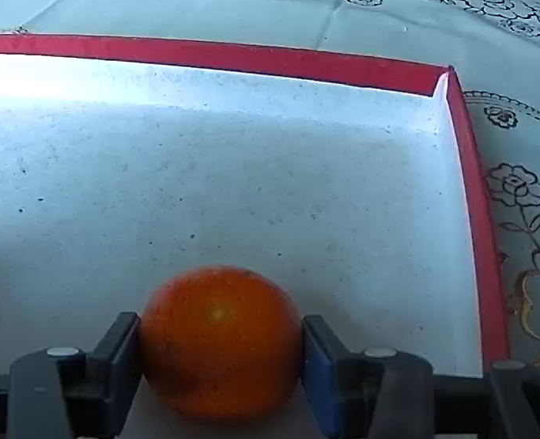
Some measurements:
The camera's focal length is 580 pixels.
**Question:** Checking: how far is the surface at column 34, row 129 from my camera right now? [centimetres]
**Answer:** Around 27 centimetres.

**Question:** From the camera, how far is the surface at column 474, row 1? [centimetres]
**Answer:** About 42 centimetres.

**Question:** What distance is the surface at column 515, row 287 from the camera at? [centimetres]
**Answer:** I'd say 20 centimetres.

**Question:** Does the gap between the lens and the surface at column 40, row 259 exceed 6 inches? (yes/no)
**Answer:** yes

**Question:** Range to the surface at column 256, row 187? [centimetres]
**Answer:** The depth is 24 centimetres.

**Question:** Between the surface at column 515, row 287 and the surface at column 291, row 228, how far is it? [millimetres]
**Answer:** The distance is about 87 millimetres.

